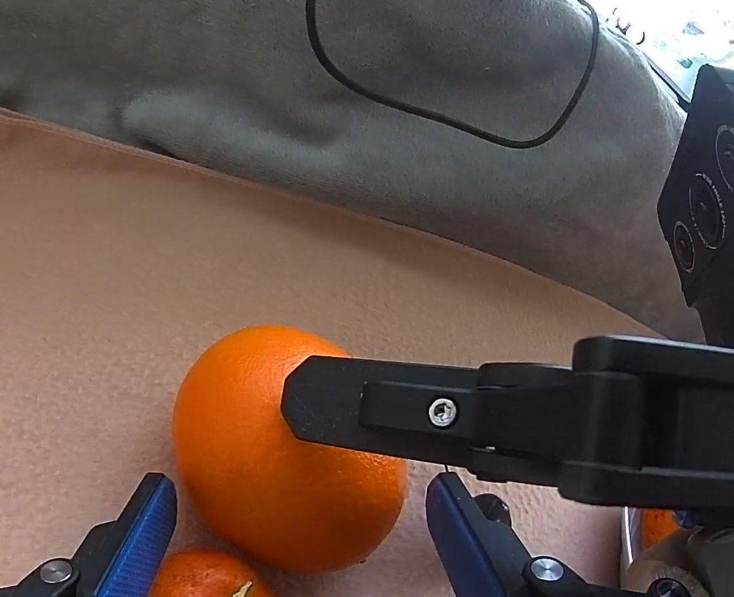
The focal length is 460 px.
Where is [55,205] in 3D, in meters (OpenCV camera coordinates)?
(-0.143, -0.049, 0.175)

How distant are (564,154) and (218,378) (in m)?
0.233

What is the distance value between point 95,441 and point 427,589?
128 mm

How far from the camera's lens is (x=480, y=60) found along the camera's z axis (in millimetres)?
210

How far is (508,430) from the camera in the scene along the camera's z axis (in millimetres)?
67

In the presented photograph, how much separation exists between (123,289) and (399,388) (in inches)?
5.39

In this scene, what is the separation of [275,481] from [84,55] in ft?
0.751

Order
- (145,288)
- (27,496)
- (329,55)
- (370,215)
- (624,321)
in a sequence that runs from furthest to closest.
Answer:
1. (624,321)
2. (370,215)
3. (329,55)
4. (145,288)
5. (27,496)

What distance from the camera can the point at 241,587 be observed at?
9.1cm

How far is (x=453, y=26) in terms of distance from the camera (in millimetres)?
193

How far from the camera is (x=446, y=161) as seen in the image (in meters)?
0.240

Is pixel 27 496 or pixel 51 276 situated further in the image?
pixel 51 276

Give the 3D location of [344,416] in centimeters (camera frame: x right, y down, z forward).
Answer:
(-0.4, 2.3, 8.7)

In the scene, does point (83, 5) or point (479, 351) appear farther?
point (479, 351)

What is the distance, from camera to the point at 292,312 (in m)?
0.202

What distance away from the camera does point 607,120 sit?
9.34 inches

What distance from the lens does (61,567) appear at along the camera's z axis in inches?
2.25

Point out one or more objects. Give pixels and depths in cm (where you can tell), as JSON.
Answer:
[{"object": "big orange", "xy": [266, 461], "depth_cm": 9.7}, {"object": "grey cushion", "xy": [304, 58]}, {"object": "stemmed cherry", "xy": [493, 505]}, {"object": "black cable", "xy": [456, 124]}]
